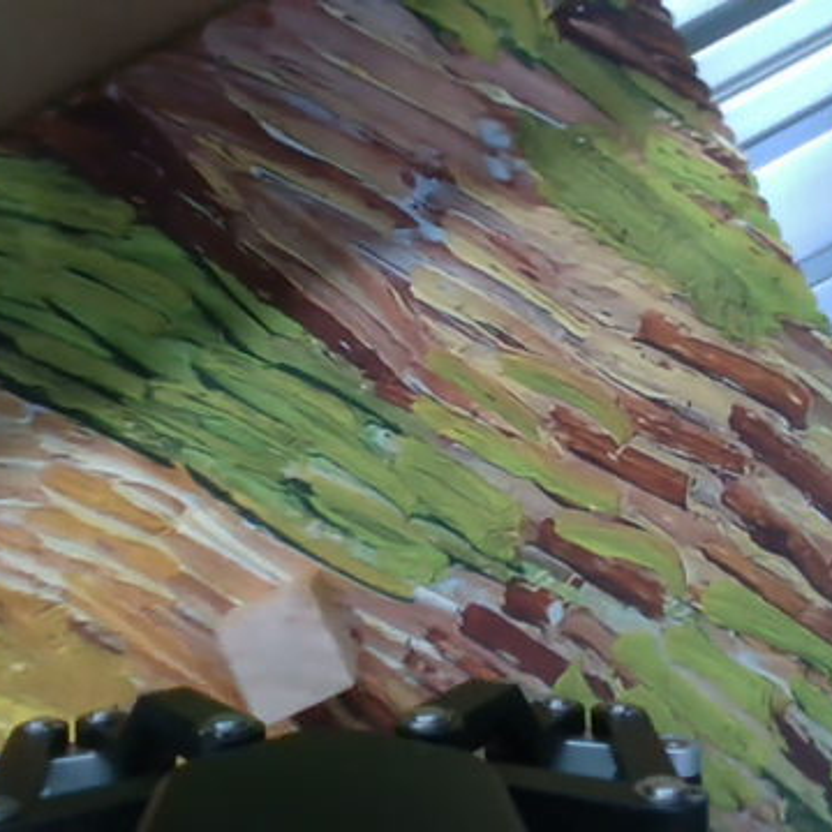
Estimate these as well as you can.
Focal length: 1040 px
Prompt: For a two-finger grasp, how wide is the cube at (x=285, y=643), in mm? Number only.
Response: 33

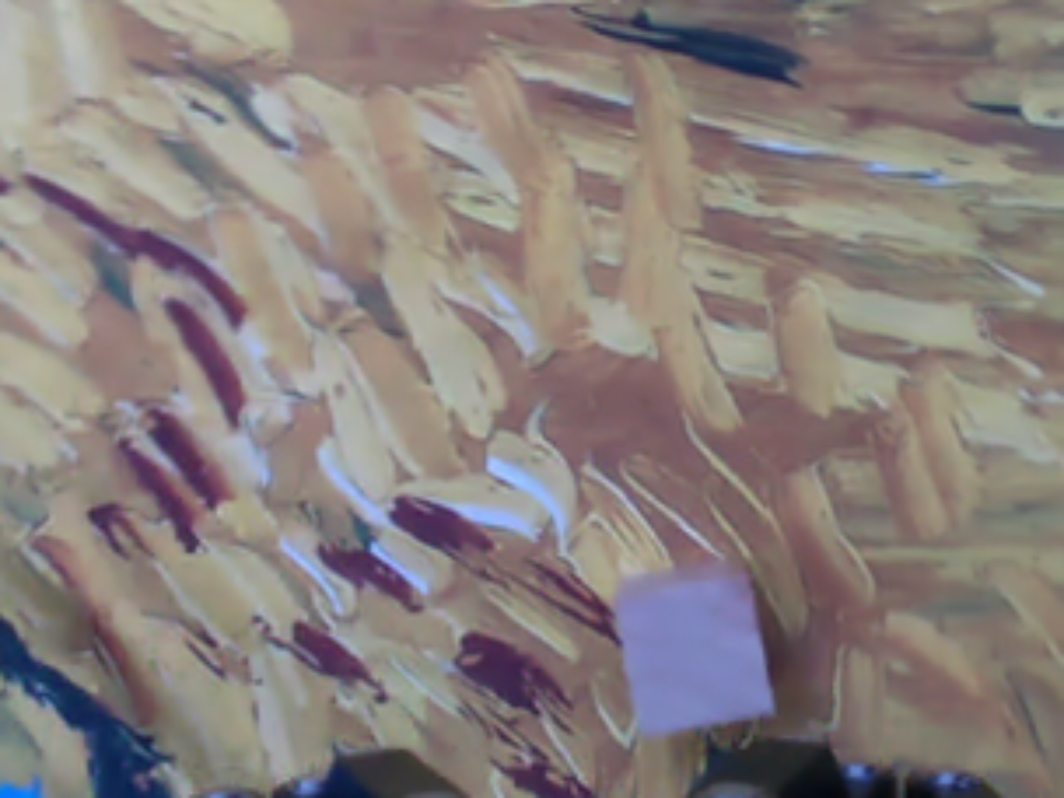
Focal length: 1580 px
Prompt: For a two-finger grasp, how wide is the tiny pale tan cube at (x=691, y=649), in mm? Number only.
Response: 32

